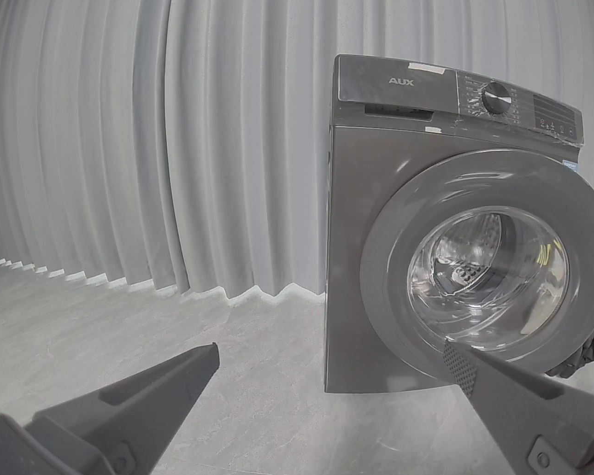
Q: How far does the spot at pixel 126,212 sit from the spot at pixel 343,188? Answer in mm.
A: That's roughly 1108 millimeters.
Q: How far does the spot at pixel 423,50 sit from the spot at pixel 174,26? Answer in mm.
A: That's roughly 975 millimeters.
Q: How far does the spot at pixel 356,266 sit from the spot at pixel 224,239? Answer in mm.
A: That's roughly 710 millimeters.
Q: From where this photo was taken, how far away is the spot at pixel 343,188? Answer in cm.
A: Approximately 41 centimeters.
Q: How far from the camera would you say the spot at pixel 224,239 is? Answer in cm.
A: The depth is 103 centimeters.
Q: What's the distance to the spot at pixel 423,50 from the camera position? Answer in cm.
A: Close to 67 centimeters.
